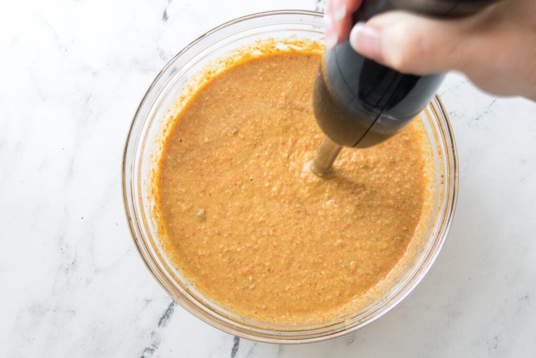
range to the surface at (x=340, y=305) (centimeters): 53
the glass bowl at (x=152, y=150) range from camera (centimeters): 55
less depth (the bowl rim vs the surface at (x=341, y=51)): surface at (x=341, y=51)
